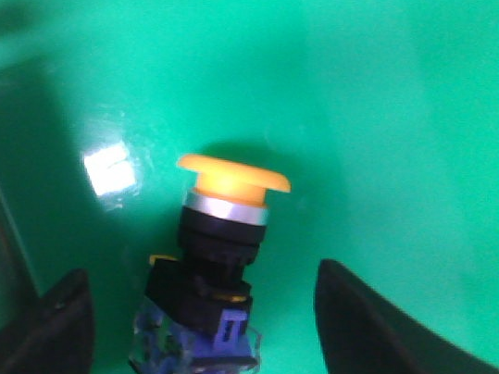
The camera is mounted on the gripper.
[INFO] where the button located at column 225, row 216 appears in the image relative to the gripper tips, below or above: above
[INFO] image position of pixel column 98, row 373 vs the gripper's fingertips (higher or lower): lower
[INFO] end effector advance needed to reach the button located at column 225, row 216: 22 millimeters
